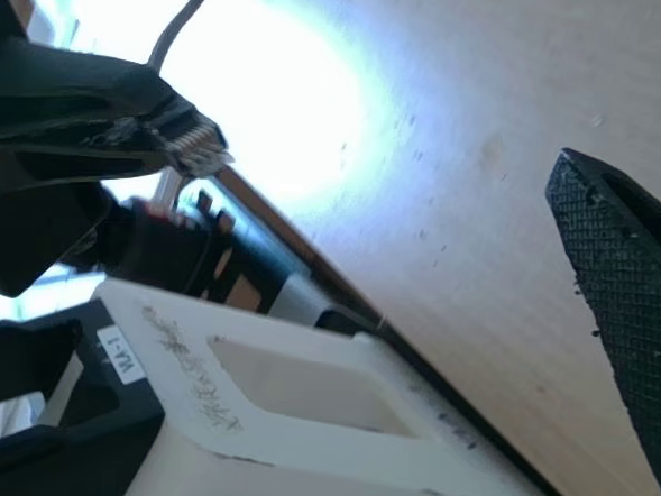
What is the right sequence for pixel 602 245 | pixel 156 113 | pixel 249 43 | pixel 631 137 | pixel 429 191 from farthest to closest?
1. pixel 249 43
2. pixel 429 191
3. pixel 631 137
4. pixel 156 113
5. pixel 602 245

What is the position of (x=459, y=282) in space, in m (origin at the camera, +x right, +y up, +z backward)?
(0.076, -0.020, -0.464)

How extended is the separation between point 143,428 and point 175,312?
0.349 ft

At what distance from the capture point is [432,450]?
0.385 metres

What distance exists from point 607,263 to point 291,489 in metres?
0.219

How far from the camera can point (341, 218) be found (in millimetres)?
556

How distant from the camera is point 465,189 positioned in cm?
46.9

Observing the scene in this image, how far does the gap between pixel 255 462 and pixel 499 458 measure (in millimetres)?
181

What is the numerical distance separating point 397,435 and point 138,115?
0.958ft

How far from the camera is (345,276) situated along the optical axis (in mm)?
546

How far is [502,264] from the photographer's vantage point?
44.0 centimetres

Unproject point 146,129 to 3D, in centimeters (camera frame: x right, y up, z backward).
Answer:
(-4.5, 2.9, -17.1)

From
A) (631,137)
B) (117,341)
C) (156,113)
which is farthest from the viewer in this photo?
(631,137)

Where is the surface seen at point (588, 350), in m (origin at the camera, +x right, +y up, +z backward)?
(0.128, -0.051, -0.396)

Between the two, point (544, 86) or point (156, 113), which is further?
point (544, 86)

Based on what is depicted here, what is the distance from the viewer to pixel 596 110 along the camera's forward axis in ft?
1.333

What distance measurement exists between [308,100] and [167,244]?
0.676 ft

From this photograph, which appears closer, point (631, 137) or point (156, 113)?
point (156, 113)

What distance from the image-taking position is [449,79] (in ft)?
1.605

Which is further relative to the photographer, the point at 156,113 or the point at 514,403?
the point at 514,403

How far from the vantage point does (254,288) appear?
66.3 cm

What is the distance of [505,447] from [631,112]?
19.2 centimetres

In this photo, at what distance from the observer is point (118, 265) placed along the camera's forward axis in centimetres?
68.3
